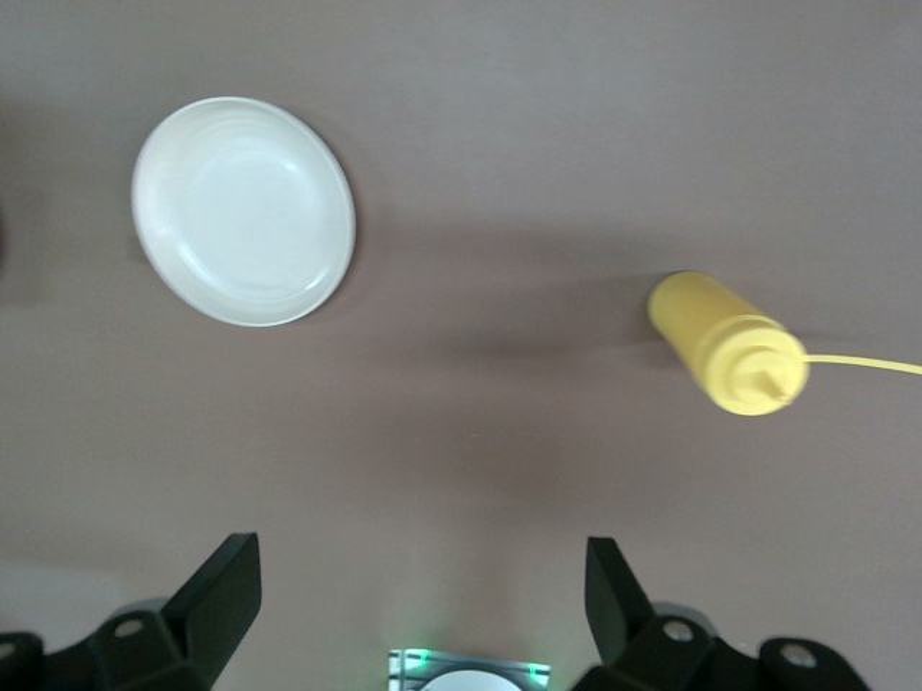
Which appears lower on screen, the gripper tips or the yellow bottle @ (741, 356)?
In the image, the gripper tips appear lower than the yellow bottle @ (741, 356).

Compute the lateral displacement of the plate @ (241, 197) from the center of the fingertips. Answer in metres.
My estimate is 0.188m to the left.

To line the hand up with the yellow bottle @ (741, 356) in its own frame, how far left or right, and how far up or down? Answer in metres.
It's 0.186m to the right and 0.033m up in the gripper's frame.

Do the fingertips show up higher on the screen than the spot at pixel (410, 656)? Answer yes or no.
Yes.

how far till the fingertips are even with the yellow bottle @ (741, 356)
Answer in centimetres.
Approximately 18.6cm.

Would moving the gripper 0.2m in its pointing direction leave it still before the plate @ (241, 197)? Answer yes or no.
yes

